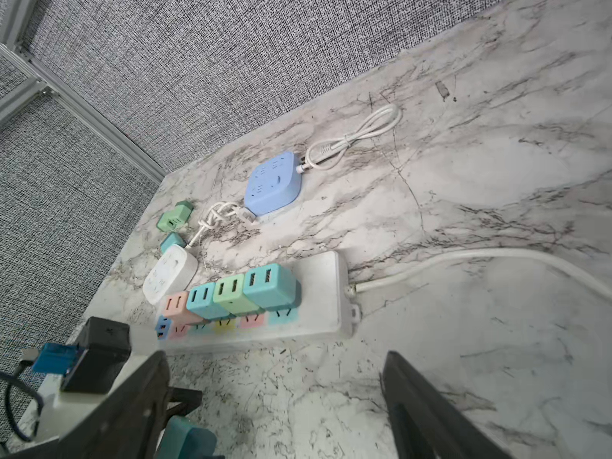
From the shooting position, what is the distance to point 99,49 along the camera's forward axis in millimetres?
566

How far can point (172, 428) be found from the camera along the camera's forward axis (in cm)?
20.9

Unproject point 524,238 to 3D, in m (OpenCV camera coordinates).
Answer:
(0.174, 0.006, 0.228)

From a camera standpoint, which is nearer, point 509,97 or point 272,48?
point 509,97

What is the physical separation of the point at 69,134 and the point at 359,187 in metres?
0.866

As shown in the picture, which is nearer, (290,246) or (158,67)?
(290,246)

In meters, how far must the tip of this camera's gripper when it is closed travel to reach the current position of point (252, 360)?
0.221

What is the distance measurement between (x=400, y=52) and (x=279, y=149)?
27.2 cm

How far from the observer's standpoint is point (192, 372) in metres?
0.323

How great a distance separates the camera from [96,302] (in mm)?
603

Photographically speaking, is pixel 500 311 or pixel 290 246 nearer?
pixel 500 311

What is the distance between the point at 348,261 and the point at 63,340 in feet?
2.616

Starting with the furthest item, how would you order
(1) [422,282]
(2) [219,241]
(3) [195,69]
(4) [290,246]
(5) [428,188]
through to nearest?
(3) [195,69], (2) [219,241], (4) [290,246], (5) [428,188], (1) [422,282]

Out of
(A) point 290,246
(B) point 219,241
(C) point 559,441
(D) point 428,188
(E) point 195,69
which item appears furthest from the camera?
(E) point 195,69

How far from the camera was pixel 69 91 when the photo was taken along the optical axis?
66.6 centimetres

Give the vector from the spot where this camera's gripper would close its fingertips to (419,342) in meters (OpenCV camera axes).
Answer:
(0.101, 0.037, 0.128)

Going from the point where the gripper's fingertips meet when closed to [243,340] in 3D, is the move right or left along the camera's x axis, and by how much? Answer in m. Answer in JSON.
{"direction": "left", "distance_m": 0.060}

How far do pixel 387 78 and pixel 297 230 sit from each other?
0.984ft

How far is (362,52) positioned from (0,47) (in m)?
0.900

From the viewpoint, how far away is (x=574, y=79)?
28.2cm

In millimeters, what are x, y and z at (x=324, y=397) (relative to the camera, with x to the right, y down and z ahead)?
(15, 139, 234)

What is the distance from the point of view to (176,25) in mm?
496

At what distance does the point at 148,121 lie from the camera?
0.706 m

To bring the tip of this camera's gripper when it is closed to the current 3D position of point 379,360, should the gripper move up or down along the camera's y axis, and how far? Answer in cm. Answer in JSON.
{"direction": "down", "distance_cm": 5.6}

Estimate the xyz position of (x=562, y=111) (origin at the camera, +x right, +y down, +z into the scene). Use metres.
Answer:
(0.242, -0.105, 0.270)

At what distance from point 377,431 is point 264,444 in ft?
0.350

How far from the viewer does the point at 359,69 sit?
506 millimetres
